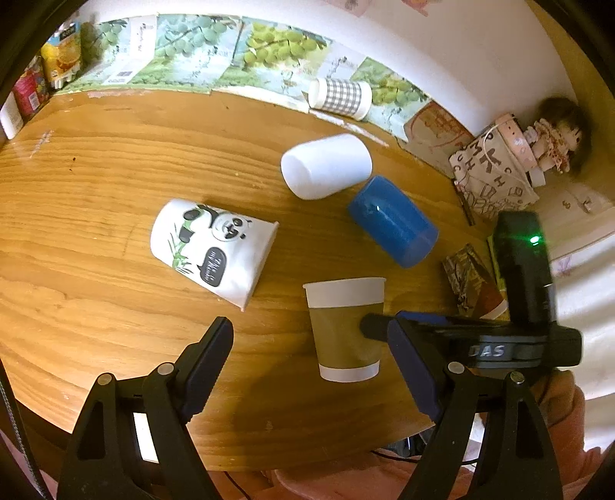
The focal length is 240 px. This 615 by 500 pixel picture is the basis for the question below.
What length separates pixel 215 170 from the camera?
0.738 ft

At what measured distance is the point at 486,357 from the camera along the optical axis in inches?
3.60

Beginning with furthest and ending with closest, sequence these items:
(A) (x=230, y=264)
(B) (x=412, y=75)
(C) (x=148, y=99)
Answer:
(B) (x=412, y=75)
(C) (x=148, y=99)
(A) (x=230, y=264)

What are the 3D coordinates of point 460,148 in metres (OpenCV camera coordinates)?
(0.365, -0.261, 0.436)

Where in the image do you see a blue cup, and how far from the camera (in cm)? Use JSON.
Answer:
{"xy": [392, 220], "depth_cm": 23.6}

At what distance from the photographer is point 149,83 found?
8.67 inches

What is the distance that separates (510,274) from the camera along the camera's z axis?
0.462 feet

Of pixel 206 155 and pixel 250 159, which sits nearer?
pixel 206 155

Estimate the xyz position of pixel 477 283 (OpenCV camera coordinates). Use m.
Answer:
(0.233, 0.036, 0.261)

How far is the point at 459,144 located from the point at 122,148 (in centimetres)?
63.1

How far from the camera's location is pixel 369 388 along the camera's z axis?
218 millimetres

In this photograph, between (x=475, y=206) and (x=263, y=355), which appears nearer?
(x=263, y=355)

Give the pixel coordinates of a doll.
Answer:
[554,134]

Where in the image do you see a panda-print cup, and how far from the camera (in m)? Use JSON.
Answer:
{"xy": [215, 249], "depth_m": 0.142}

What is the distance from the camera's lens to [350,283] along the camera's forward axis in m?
0.16

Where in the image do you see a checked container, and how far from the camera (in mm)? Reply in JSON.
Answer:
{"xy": [340, 97], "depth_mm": 290}

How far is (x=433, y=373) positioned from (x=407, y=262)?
7.73 inches

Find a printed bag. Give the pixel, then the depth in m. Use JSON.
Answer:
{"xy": [492, 172], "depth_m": 0.347}

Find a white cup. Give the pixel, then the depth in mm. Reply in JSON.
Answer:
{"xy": [327, 165], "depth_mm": 221}

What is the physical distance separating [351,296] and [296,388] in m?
0.10

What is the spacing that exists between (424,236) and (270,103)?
27.8cm

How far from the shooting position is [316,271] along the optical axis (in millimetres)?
236

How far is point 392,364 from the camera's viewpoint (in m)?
0.24
